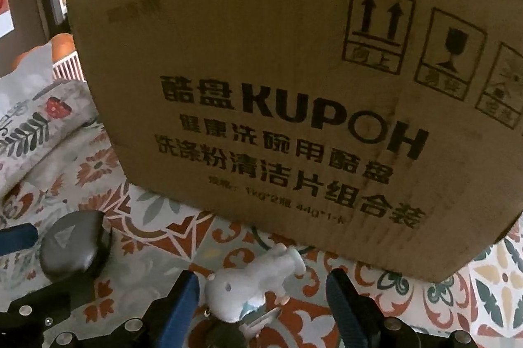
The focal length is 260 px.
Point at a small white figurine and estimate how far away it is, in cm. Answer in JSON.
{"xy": [233, 292], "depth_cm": 10.9}
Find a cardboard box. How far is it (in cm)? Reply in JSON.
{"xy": [348, 91], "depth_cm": 6.8}
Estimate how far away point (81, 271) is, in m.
0.119
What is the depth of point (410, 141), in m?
0.071
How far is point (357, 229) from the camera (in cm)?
11.6
